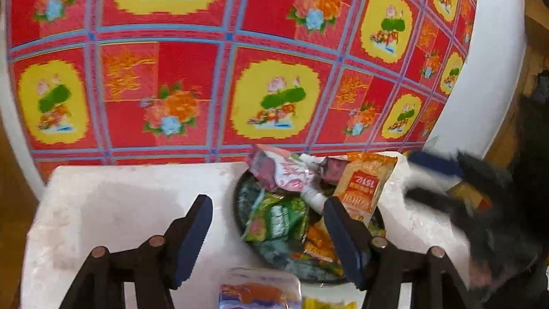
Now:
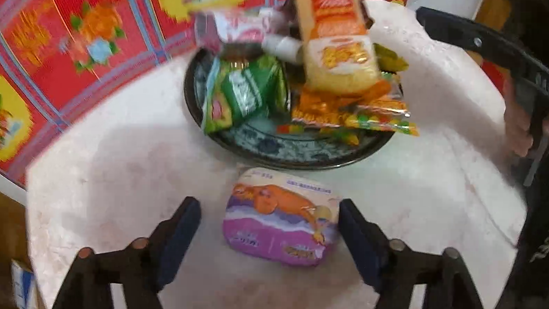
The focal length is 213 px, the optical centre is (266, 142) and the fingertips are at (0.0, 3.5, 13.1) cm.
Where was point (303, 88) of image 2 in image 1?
[313, 225]
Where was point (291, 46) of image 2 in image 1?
[320, 200]
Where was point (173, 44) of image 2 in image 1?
[226, 150]
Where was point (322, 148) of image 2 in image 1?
[315, 272]
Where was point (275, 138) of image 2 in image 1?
[285, 256]
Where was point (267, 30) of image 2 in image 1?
[305, 180]
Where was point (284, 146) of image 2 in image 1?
[290, 263]
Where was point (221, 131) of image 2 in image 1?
[253, 241]
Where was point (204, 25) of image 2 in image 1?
[262, 161]
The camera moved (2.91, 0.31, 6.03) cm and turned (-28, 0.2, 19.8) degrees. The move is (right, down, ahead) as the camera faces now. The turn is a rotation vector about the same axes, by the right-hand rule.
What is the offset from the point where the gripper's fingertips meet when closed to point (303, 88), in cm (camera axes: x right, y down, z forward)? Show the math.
Same point in image 1: (313, 225)
Lens distortion: too large to triangulate
Estimated depth ≈ 12.2 cm
Right of the camera = (x − centre x) × depth ÷ focal length = (303 − 266) × 12.2 ÷ 213 = 2.1 cm
Down from the camera = (y − centre y) × depth ÷ focal length = (88 − 142) × 12.2 ÷ 213 = -3.1 cm
From the fingertips = (right, down, depth) − fingertips = (2.1, -3.1, 12.2) − (0.0, 3.5, 13.1) = (2.1, -6.6, -0.9) cm
Between the fingers? no
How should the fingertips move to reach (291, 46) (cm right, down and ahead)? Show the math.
Same point in image 1: (320, 200)
Lens distortion: too large to triangulate
Estimated depth ≈ 12.2 cm
Right of the camera ≈ 1.5 cm
Down from the camera ≈ -6.0 cm
From the fingertips = (right, down, depth) − fingertips = (1.5, -6.0, 12.2) − (0.0, 3.5, 13.1) = (1.5, -9.5, -0.9) cm
Between the fingers? no
